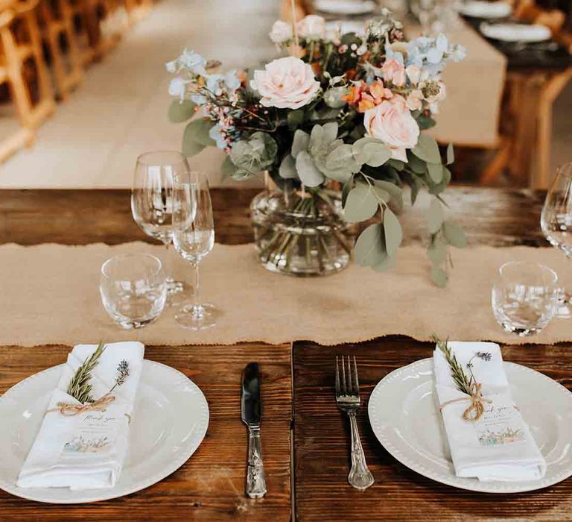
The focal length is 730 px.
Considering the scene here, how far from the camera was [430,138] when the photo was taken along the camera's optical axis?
117 cm

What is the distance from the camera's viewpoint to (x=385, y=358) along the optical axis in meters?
1.06

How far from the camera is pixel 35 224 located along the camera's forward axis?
1.51m

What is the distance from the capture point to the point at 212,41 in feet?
21.2

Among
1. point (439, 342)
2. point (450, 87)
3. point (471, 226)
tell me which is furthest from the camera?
point (450, 87)

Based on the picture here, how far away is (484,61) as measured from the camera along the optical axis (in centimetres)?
294

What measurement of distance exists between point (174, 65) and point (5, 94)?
4.34m

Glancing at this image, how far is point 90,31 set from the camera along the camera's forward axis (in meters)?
5.92

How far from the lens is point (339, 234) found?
129cm

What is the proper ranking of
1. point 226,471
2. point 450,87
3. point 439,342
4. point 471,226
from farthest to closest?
point 450,87
point 471,226
point 439,342
point 226,471

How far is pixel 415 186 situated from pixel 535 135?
2.33 metres

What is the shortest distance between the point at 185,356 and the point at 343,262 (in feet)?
1.26

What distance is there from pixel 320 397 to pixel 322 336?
164 millimetres

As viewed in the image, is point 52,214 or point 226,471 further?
point 52,214

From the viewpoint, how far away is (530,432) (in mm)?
887

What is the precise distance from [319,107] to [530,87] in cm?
239

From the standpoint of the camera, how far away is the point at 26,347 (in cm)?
109

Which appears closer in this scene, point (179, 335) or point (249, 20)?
point (179, 335)

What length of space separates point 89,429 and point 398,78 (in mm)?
657

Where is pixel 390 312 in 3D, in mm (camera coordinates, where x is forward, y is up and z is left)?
(1190, -85, -171)

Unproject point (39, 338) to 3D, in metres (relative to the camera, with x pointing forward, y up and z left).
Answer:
(1.11, -0.12, 0.38)

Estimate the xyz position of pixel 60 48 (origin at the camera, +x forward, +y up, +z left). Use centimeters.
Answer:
(638, 186, 197)

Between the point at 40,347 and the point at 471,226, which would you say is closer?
the point at 40,347
